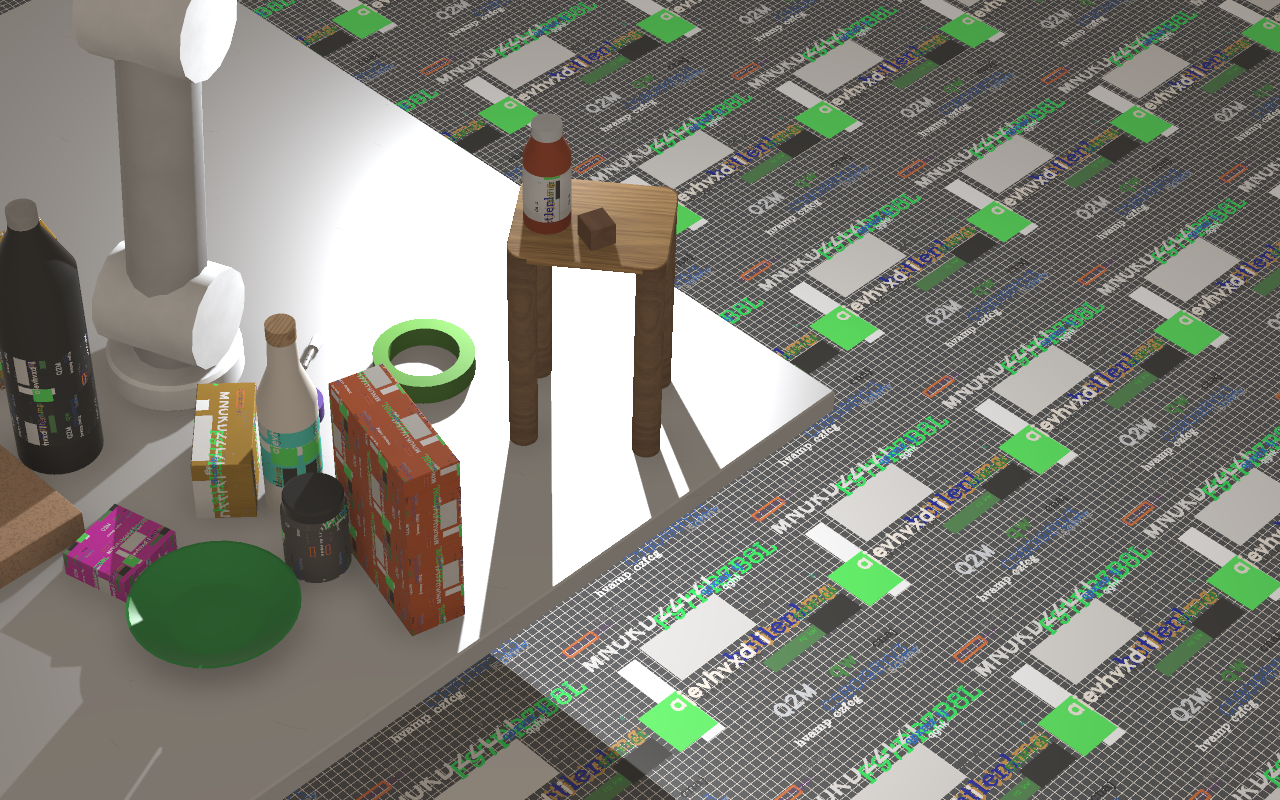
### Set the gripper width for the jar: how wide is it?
Width-wise, the jar comes in at 0.06 metres.

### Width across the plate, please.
The plate measures 0.17 metres across.

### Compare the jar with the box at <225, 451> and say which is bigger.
In actual size, the bigger of the box at <225, 451> and the jar is the box.

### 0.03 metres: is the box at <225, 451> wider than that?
yes

